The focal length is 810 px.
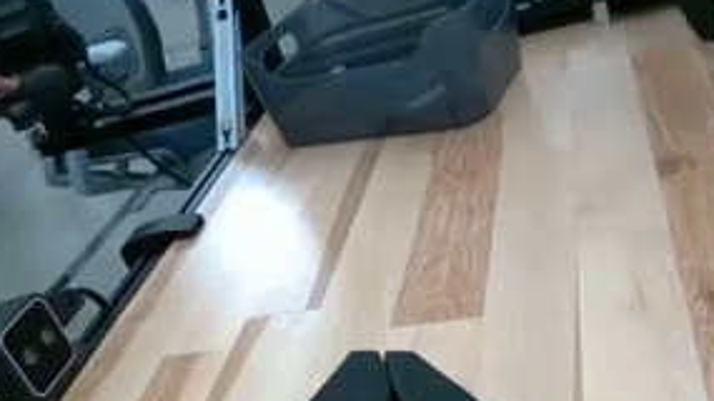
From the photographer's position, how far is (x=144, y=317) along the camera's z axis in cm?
49.1

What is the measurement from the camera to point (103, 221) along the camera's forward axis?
2.975 meters

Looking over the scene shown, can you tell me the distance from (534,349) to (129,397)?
210mm

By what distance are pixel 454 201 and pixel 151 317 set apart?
0.648ft

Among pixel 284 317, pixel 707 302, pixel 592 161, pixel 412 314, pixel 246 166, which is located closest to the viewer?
pixel 707 302

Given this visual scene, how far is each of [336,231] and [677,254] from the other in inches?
8.08

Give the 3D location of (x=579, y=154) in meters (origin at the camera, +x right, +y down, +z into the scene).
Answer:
(0.134, -0.027, 0.506)

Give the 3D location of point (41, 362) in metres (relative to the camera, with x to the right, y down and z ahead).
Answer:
(-0.171, 0.088, 0.425)

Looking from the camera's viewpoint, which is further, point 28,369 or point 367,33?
point 367,33

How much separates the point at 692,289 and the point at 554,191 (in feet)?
0.416

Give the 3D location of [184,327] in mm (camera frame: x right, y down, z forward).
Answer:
(-101, 74, 463)

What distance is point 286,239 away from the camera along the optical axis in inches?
20.55

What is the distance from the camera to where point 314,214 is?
0.545 meters

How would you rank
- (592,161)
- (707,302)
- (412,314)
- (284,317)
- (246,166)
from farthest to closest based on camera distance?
(246,166) → (592,161) → (284,317) → (412,314) → (707,302)

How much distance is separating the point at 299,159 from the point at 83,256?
7.511ft

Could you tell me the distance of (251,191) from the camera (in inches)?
24.10

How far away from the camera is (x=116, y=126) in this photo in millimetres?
876

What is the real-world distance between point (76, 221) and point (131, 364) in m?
2.788

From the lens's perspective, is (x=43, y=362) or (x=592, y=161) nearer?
(x=43, y=362)

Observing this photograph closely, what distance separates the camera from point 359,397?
0.286 feet

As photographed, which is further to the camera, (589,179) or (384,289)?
(589,179)

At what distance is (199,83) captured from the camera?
86.5 centimetres

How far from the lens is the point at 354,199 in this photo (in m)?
0.545
